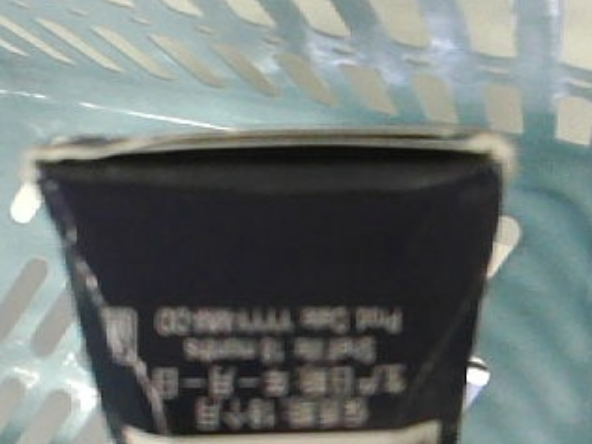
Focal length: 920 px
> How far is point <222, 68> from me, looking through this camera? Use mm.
About 242 mm.
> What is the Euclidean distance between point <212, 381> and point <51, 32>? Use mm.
About 183 mm.
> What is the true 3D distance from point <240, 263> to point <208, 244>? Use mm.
About 3 mm.
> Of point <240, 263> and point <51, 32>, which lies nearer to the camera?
Point <240, 263>.
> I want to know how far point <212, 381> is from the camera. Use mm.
About 75 mm.
